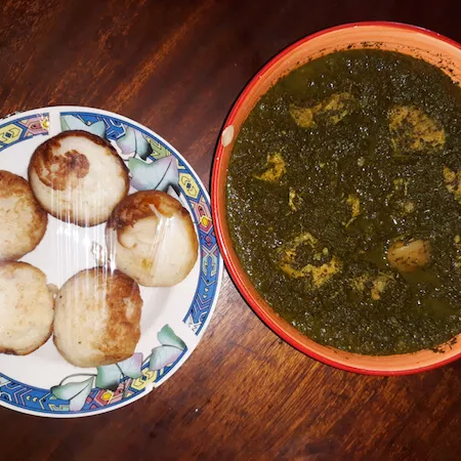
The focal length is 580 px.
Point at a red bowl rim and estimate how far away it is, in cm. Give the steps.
Pixel: (220, 205)
Edge pixels: (334, 365), (349, 24)
Apparent size = √((349 - 334)² + (365 - 24)²) = 341 px
Physical size ≈ 21.8 cm
Distance from the camera = focal length · physical size / apparent size = 580 · 21.8 / 341 = 37.1 cm
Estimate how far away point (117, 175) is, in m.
0.40
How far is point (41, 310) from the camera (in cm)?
40.2
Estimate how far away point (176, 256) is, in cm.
40.1
